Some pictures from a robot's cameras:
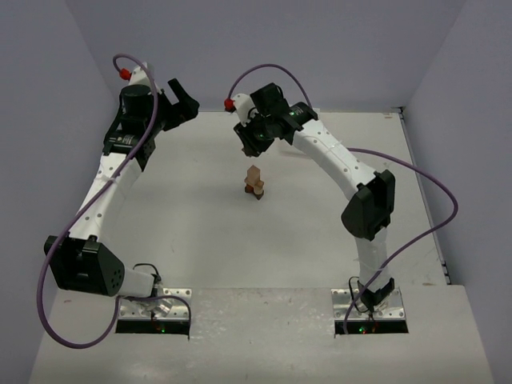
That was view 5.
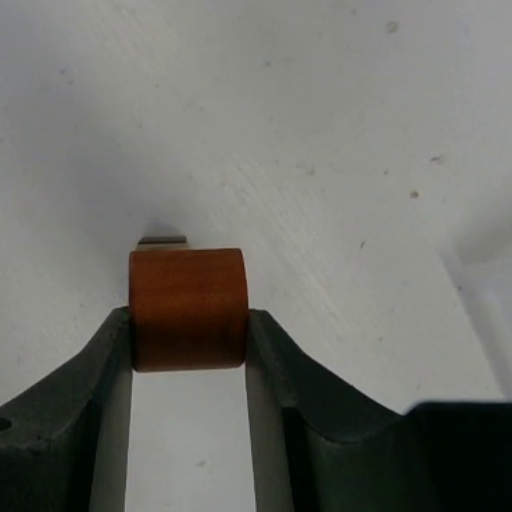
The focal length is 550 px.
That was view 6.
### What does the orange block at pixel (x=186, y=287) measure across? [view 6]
3.0 cm

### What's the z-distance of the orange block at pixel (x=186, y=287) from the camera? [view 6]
14.2 cm

